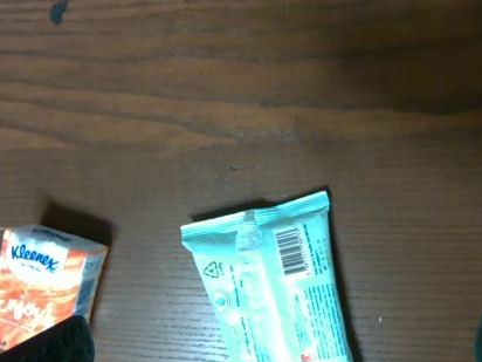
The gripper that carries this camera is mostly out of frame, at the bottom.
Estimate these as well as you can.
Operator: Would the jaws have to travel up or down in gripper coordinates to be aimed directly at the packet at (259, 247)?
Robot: down
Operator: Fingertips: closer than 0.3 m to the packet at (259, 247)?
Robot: yes
